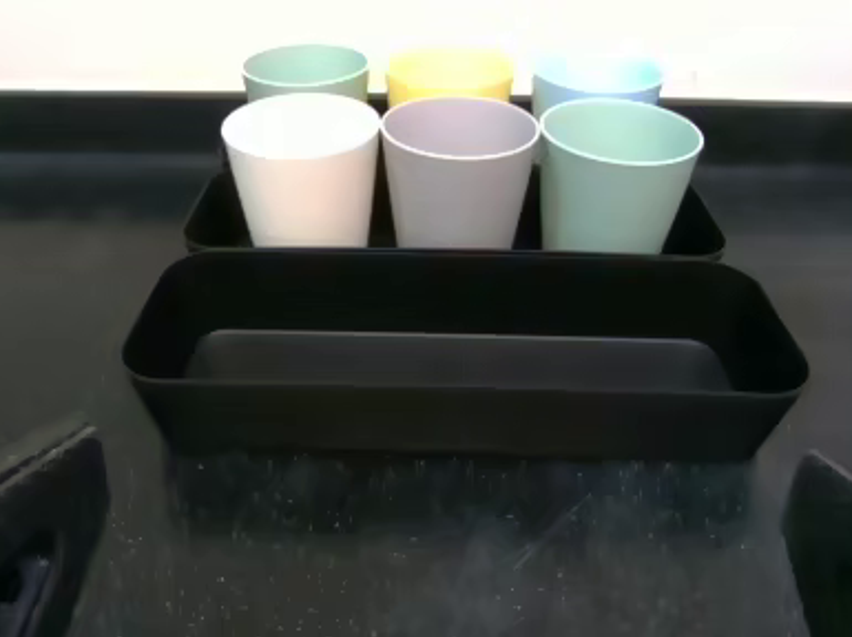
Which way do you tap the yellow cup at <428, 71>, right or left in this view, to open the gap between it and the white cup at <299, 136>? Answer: right
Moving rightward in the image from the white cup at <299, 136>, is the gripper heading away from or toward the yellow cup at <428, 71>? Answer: toward
